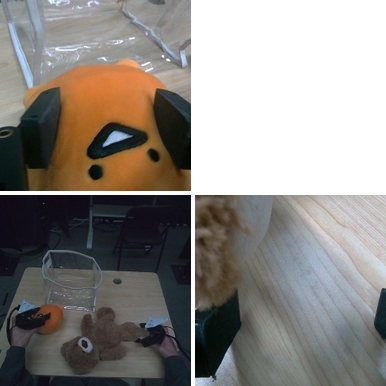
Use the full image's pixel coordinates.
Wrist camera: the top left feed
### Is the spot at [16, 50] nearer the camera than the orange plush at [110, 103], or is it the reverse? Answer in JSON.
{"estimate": "orange plush at [110, 103]"}

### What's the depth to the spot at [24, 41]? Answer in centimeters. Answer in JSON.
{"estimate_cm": 28.6}

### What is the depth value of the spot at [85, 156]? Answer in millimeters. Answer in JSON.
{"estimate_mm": 80}

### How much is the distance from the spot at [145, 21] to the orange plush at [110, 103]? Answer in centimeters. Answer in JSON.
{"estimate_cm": 33.8}

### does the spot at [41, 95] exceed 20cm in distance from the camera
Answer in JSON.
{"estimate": false}

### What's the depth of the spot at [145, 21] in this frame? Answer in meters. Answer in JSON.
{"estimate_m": 0.375}

